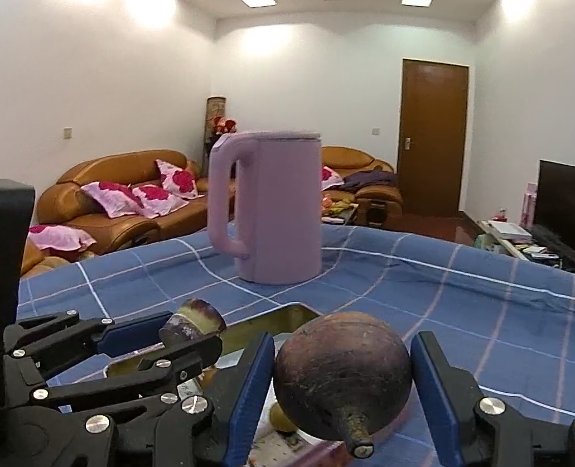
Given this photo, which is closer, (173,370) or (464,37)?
(173,370)

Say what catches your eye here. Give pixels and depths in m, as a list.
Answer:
- round fruit [343, 391]: 0.095 m
- kettle [275, 207]: 0.470 m
- tray [280, 316]: 0.328 m

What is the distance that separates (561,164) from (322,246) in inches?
67.46

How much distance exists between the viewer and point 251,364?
98mm

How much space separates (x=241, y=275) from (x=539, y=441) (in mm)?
470

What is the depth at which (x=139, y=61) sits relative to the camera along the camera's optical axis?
10.043ft

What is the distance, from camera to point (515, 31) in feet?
7.379

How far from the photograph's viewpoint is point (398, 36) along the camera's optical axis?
3793mm

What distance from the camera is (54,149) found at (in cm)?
225.7

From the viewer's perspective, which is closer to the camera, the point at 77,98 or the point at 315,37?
the point at 77,98

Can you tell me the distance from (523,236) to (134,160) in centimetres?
315.1

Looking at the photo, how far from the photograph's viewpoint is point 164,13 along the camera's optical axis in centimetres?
322.4

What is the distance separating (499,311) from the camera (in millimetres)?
352

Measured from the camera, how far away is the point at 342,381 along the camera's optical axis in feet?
0.316

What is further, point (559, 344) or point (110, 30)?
point (110, 30)

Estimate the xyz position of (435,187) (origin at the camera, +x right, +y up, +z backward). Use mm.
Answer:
(1927, 627, -4175)

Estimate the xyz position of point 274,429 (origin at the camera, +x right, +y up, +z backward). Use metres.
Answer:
(-0.014, -0.142, -0.221)

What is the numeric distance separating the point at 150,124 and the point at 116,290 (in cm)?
349.2
